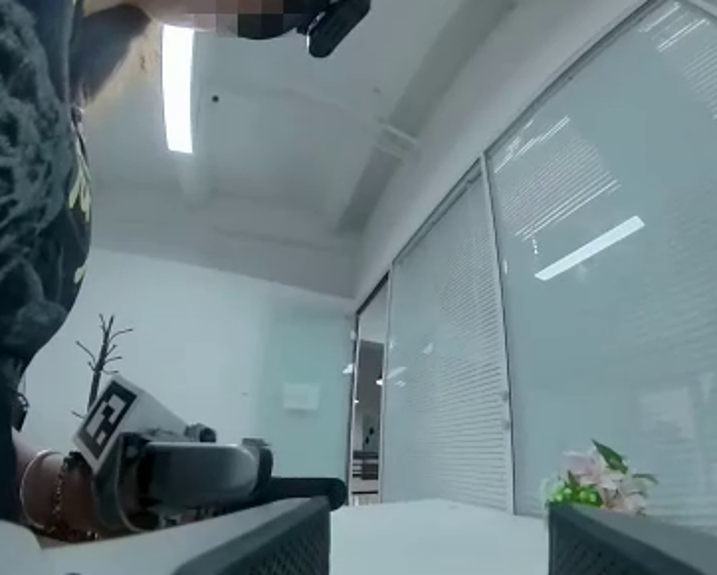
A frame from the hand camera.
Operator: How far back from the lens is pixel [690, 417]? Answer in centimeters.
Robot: 30.1 centimeters.
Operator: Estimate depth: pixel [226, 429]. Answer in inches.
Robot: 86.0 inches.
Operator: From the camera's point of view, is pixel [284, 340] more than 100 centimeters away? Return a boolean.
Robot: True
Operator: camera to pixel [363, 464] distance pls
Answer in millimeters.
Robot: 2284 millimeters.
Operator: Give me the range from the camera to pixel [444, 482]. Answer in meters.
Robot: 0.962 meters.
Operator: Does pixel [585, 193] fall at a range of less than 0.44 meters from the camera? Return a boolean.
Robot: False
